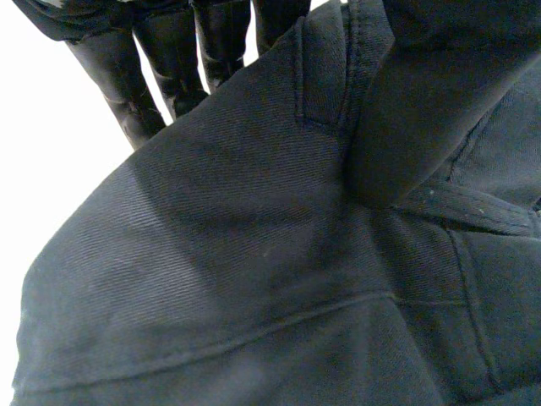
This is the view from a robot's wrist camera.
Prompt: Find the real distance, not the image one, between the spot at pixel column 1, row 274 and the spot at pixel column 62, row 91.
A: 30.2 centimetres
B: 113.0 centimetres
C: 58.4 centimetres
Response: A

Prompt: What depth would a depth sensor at the camera report for the spot at pixel column 62, row 88?
A: 396.2 centimetres
B: 103.3 centimetres
C: 202.3 centimetres
D: 52.7 centimetres
Response: D

Prompt: How far does the camera sit from the spot at pixel column 0, row 158?
A: 50.8 centimetres
B: 26.1 centimetres
Response: A

Prompt: What depth does the camera see the spot at pixel column 62, row 91 at?
A: 52.7 centimetres
B: 103.3 centimetres
Response: A

Prompt: Estimate the distance from the camera to the spot at pixel column 36, row 119.
A: 36.8 centimetres
B: 26.0 centimetres
C: 51.9 centimetres
Response: C

Prompt: depth of the spot at pixel column 77, row 178
A: 53.6 centimetres
B: 89.8 centimetres
C: 31.9 centimetres
Response: A

